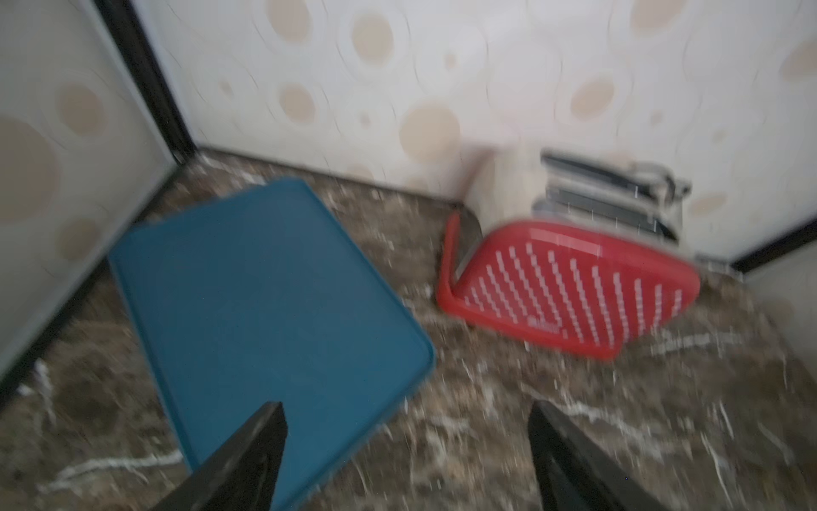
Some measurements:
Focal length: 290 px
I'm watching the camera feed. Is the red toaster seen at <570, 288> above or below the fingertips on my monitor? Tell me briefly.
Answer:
The red toaster seen at <570, 288> appears above the fingertips in the picture.
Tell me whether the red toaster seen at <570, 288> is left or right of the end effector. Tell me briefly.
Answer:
Right, no doubt.
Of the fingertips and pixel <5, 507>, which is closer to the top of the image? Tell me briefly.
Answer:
The fingertips are closer to the top edge than pixel <5, 507>.
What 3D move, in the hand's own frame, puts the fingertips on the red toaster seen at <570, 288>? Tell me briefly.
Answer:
Go 192mm right, 92mm down and 216mm forward.
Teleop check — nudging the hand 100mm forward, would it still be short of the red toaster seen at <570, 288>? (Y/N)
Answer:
Y.
